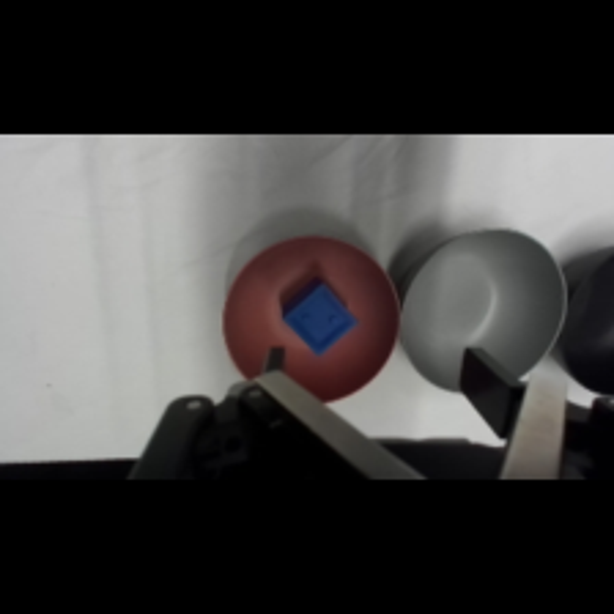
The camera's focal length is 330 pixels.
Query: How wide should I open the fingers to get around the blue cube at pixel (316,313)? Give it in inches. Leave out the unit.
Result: 2.0
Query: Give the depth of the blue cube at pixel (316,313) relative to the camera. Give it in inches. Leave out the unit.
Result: 12.8
